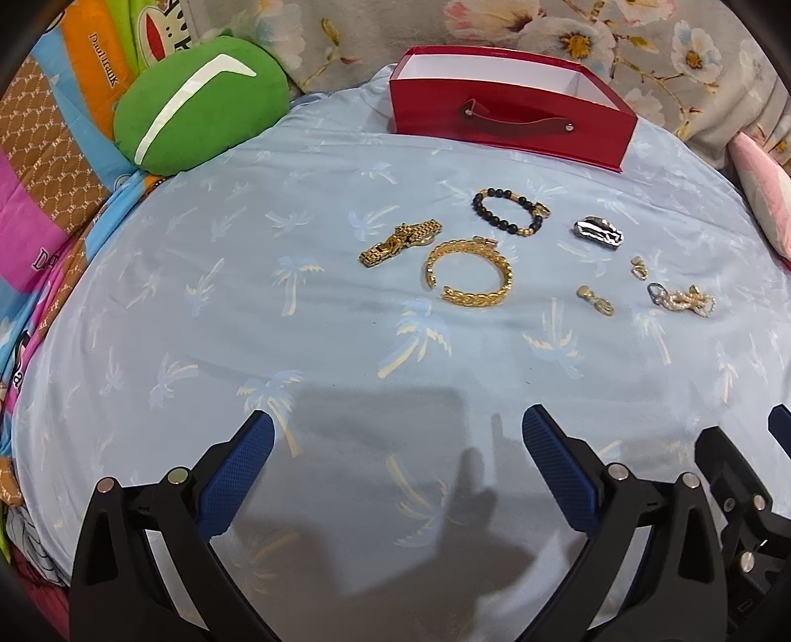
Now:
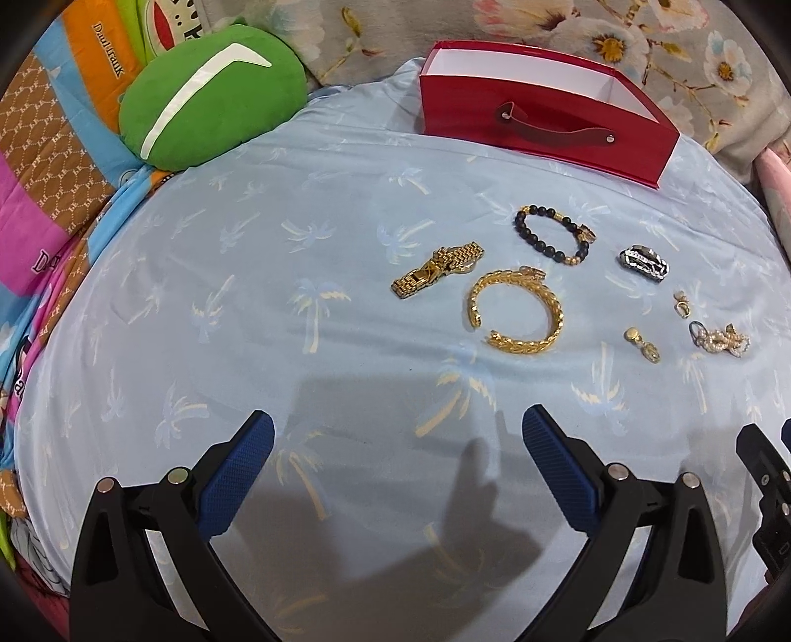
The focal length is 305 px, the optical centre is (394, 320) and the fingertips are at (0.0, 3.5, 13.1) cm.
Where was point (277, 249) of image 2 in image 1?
[261, 236]
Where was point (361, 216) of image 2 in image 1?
[335, 204]
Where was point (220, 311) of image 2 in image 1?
[211, 288]
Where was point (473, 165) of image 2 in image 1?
[437, 157]
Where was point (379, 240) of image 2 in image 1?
[351, 223]
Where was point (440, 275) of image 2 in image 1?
[402, 247]
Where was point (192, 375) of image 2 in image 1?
[184, 346]
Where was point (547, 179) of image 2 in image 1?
[506, 166]
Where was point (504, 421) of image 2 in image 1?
[458, 364]
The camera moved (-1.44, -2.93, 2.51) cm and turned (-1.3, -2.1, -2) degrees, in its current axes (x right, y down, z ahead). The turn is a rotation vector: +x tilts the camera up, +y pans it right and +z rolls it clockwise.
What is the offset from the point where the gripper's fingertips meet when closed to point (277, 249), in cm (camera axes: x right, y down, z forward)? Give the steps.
In image 1: (261, 236)
Lens distortion: too large to triangulate
Depth by eye ≈ 22.9 cm
Right of the camera ≈ -9.5 cm
Down from the camera ≈ -5.8 cm
From the fingertips = (right, down, depth) - fingertips = (-9.5, -5.8, 22.9) - (0.0, 3.5, 13.1) = (-9.5, -9.3, 9.8) cm
Between the fingers? no
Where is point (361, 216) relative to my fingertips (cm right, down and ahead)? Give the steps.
In image 1: (335, 204)
Lens distortion: too large to triangulate
Depth by eye ≈ 24.3 cm
Right of the camera ≈ -2.8 cm
Down from the camera ≈ -8.7 cm
From the fingertips = (right, down, depth) - fingertips = (-2.8, -8.7, 24.3) - (0.0, 3.5, 13.1) = (-2.8, -12.2, 11.2) cm
Between the fingers? no
